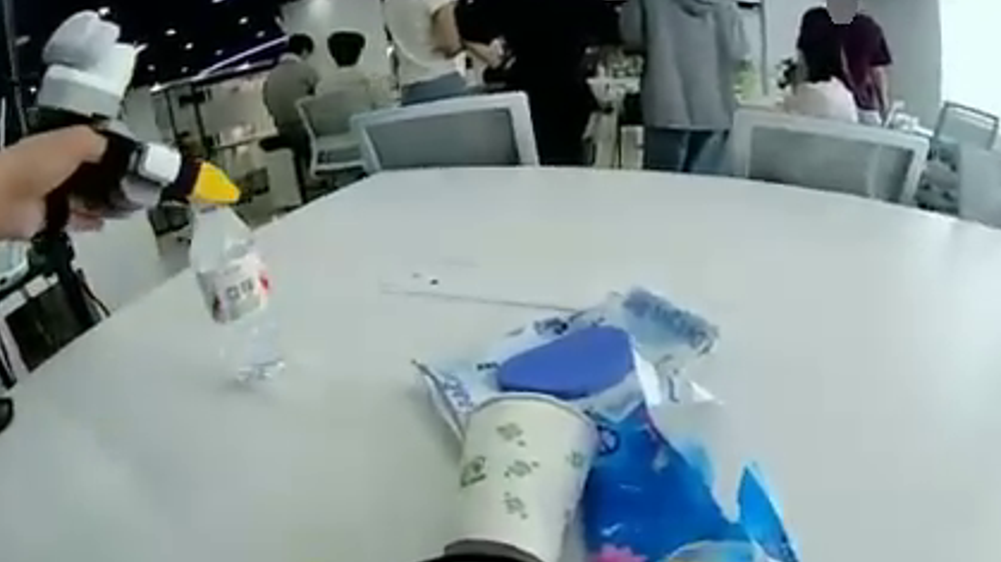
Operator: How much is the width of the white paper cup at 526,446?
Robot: It's about 6 centimeters across.
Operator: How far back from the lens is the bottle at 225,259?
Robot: Its depth is about 36 centimeters.
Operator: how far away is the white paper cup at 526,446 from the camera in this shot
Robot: Estimated at 24 centimeters.
